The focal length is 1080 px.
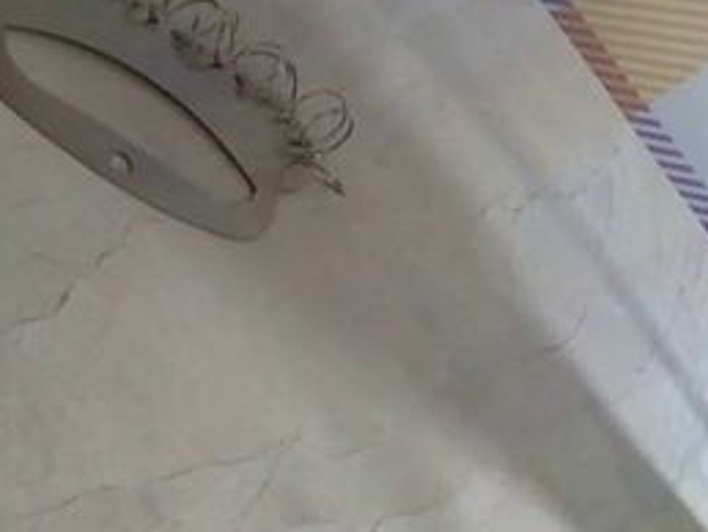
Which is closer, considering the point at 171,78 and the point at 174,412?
the point at 174,412

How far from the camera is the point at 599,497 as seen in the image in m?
0.45

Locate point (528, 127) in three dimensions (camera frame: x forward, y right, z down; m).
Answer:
(0.572, 0.090, -0.073)

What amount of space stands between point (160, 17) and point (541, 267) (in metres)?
0.21

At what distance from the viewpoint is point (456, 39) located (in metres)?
0.56

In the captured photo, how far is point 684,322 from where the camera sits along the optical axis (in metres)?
0.59

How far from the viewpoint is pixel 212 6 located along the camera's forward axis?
426mm

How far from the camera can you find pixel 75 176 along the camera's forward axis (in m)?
0.33

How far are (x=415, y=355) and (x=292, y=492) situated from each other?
0.10 m

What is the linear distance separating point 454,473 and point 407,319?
61 millimetres

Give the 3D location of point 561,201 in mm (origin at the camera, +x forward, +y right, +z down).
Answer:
(557, 103, -33)

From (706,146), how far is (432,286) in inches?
14.51

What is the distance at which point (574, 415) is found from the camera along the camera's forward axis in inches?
18.48

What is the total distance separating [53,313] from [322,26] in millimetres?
225

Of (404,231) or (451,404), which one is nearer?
(451,404)

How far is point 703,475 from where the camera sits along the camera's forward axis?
521mm

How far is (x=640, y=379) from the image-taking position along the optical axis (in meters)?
0.52

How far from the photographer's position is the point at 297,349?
1.206ft

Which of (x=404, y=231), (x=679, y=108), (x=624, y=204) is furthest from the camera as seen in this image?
(x=679, y=108)

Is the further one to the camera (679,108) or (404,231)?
(679,108)

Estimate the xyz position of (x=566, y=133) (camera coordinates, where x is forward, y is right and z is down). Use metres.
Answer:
(0.601, 0.115, -0.073)

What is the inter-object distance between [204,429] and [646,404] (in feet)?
0.87

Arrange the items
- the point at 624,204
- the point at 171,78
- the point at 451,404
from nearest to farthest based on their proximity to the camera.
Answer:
the point at 171,78
the point at 451,404
the point at 624,204
